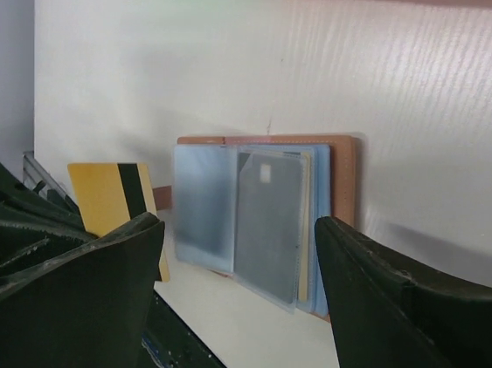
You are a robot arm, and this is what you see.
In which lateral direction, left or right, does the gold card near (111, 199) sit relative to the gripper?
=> Left.
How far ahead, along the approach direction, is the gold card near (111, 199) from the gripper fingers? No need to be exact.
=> 4 cm.
